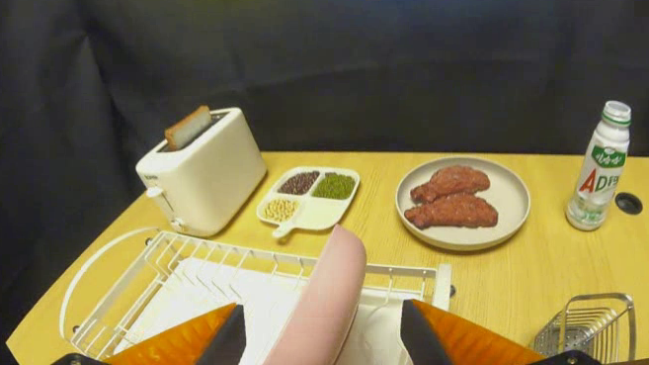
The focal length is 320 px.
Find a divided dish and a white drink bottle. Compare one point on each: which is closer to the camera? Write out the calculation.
Divided dish: at (310, 199), depth: about 54.5 cm
White drink bottle: at (601, 167), depth: about 28.7 cm
Comparison: 28.7 < 54.5
Answer: white drink bottle
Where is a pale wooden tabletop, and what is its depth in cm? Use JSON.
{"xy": [554, 276], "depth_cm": 30.0}
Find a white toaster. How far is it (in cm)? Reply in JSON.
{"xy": [204, 177], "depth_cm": 49.8}
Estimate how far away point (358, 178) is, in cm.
57.6
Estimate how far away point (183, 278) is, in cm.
42.7
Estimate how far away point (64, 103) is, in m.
0.696
